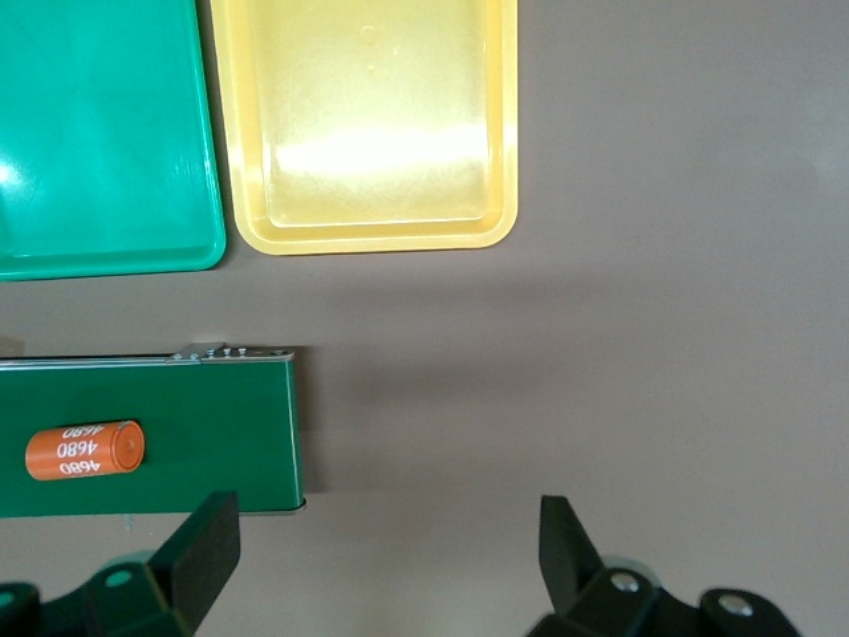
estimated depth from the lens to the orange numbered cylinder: 44.6 cm
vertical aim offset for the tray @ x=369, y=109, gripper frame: up by 22.1 cm
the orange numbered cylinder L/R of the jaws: left
